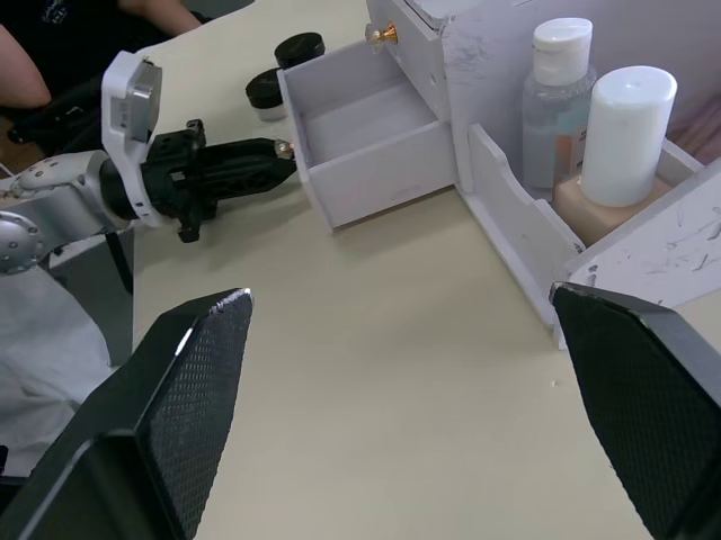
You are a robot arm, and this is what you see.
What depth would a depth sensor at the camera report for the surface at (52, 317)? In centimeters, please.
86.6 centimetres from the camera.
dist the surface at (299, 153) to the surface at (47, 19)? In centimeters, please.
Around 109.3 centimetres, point to point.
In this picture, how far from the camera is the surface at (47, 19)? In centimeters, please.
Roughly 98.3 centimetres.
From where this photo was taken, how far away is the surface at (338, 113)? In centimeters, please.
Close to 35.9 centimetres.
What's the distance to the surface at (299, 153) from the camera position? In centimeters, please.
27.0 centimetres or so.
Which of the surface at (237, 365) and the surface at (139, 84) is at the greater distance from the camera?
Farther: the surface at (139, 84)
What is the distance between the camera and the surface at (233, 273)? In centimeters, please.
Estimated at 29.6 centimetres.
